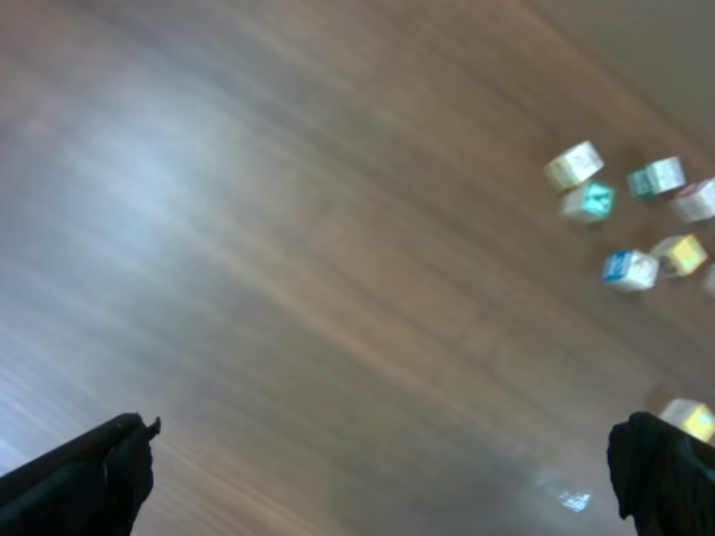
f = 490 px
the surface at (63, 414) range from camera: 378 millimetres
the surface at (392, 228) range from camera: 437 millimetres
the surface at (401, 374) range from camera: 425 millimetres
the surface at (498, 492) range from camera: 429 millimetres
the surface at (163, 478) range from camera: 385 millimetres
